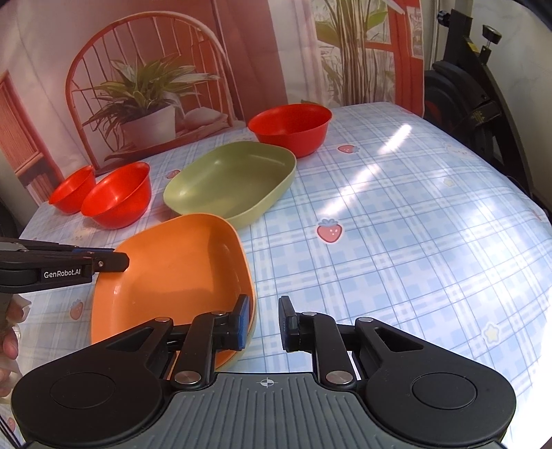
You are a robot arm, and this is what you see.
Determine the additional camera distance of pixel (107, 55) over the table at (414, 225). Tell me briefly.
That's about 5.9 in.
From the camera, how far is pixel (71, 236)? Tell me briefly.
Close to 13.8 in.
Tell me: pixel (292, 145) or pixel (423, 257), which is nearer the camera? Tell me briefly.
That would be pixel (423, 257).
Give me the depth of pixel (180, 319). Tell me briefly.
I'd say 7.4 in.
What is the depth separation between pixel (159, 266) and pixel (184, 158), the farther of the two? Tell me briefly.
Approximately 8.3 in.
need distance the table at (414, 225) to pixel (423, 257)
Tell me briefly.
Close to 1.6 in.
